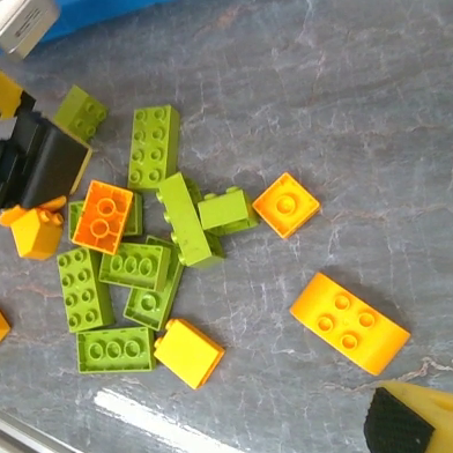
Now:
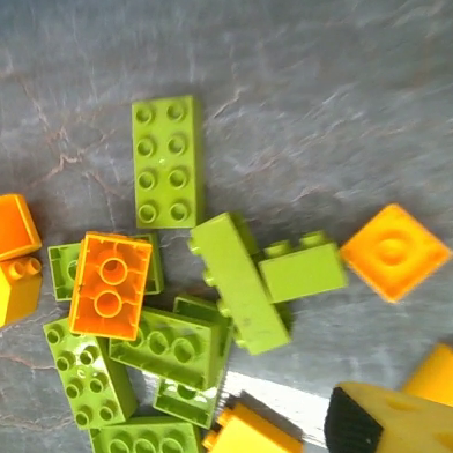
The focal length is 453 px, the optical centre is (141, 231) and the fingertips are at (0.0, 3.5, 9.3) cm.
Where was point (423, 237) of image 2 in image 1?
[304, 194]
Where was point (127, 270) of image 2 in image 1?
[115, 207]
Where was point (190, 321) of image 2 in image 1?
[151, 247]
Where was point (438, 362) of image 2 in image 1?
[313, 281]
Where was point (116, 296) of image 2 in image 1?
[105, 223]
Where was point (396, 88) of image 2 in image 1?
[298, 106]
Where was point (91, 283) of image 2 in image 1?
[91, 215]
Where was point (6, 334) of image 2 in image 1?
[31, 272]
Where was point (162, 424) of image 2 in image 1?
[128, 328]
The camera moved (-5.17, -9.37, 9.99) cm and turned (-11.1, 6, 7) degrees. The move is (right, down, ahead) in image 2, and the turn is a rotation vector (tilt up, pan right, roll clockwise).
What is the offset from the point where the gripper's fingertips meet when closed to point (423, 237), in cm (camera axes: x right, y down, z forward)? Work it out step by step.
Same point in image 1: (304, 194)
Lens distortion: small
Corrected for the turn = (304, 194) rotated by (11.1, -6, -7) degrees = (246, 89)
Parallax in x = 246 − 423 = -177 px
Pixels from centre = 246 − 141 = 105 px
Depth = (focal length × move right − pixels from centre × move ahead) / parallax = (453 × (-5.17) − 105 × 9.99) / (-177) = (-2342.01 − 1048.95) / (-177) = -3390.96 / (-177) = 19.2 cm
Right of the camera ≈ 12.1 cm
Down from the camera ≈ 0.2 cm
From the fingertips = (right, down, depth) − fingertips = (12.1, 0.2, 19.2) − (0.0, 3.5, 9.3) = (12.1, -3.3, 9.9) cm
Between the fingers? no
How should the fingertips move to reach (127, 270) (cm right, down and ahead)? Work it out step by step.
Same point in image 1: (115, 207)
Lens distortion: small
Corrected for the turn = (115, 207) rotated by (11.1, -6, -7) degrees = (57, 123)
Parallax in y = 123 − 270 = -147 px
Pixels from centre = 123 − 231 = -108 px
Depth = (focal length × move down − pixels from centre × move ahead) / parallax = (453 × (-9.37) − (-108) × 9.99) / (-147) = (-4244.61 − (-1078.92)) / (-147) = -3165.69 / (-147) = 21.5 cm
Right of the camera = (x − centre x) × depth / focal length = (127 − 141) × 21.5 / 453 = -0.7 cm
Down from the camera = (y − centre y) × depth / focal length = (270 − 231) × 21.5 / 453 = 1.9 cm
From the fingertips = (right, down, depth) − fingertips = (-0.7, 1.9, 21.5) − (0.0, 3.5, 9.3) = (-0.7, -1.6, 12.2) cm
Between the fingers? no
